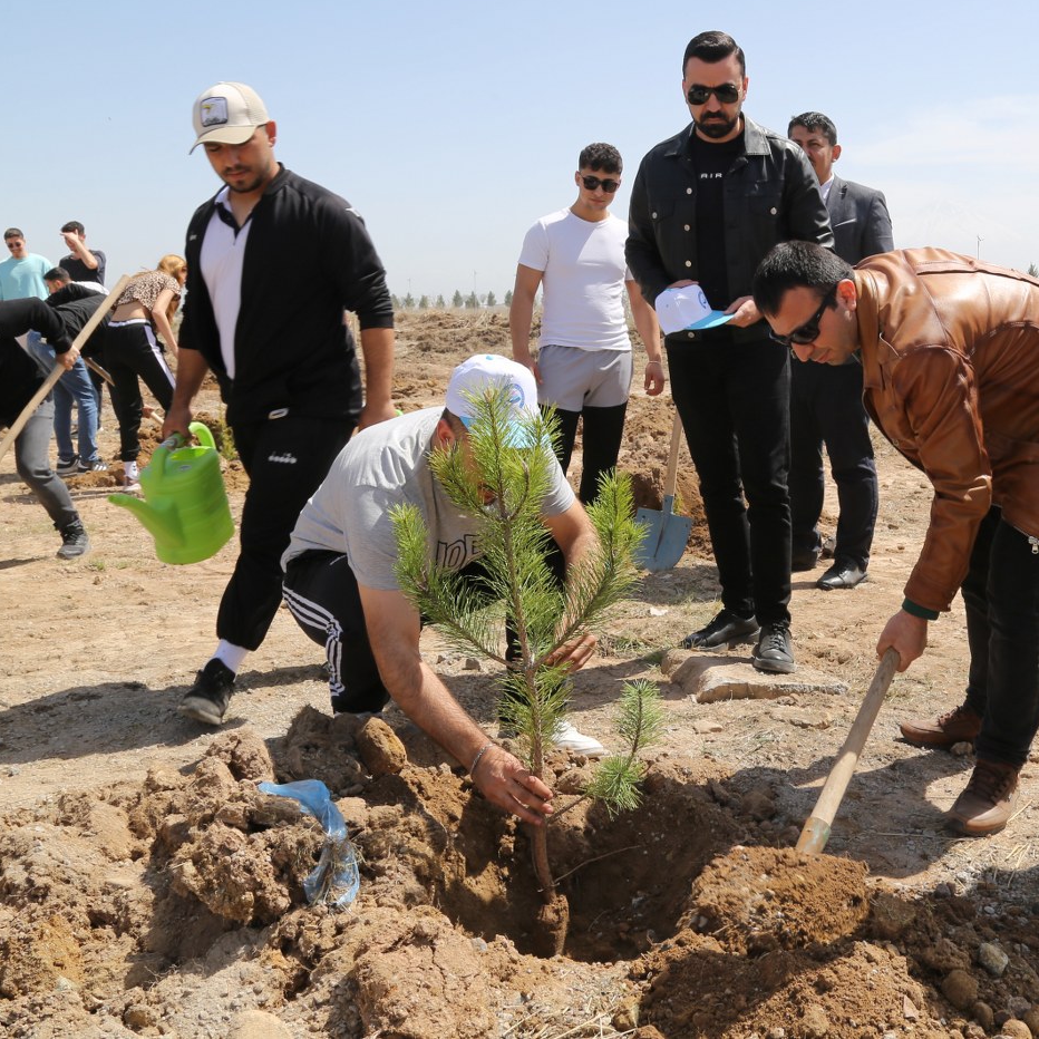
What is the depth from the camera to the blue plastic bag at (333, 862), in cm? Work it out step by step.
Edges: (291, 782), (346, 907)
Actual size parallel to the image plane ≈ 31.8 cm
Size in the image = √((346 - 291)² + (907 - 782)²) = 137 px
Focal length ≈ 1220 px
Depth = focal length × actual size / size in the image = 1220 × 31.8 / 137 = 283.2 cm
